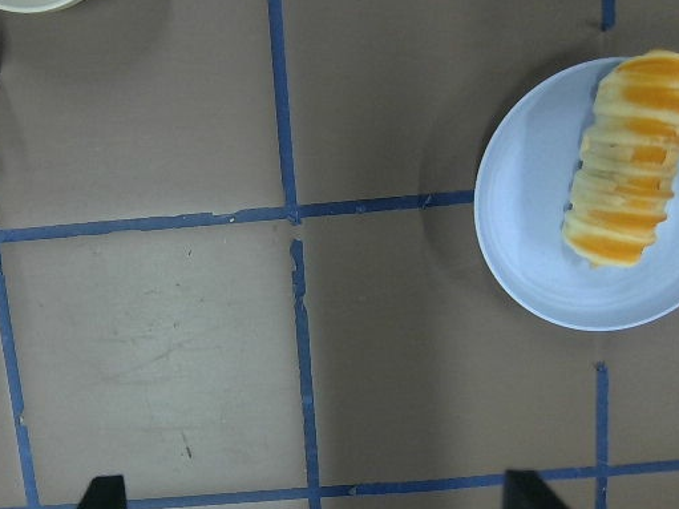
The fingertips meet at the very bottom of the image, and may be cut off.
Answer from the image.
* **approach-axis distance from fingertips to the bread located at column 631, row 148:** 0.27 meters
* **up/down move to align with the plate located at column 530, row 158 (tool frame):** 0.10 meters up
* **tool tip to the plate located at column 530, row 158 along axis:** 0.32 meters
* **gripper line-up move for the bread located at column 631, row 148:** 0.24 meters right / 0.11 meters up
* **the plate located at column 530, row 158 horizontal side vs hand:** Right
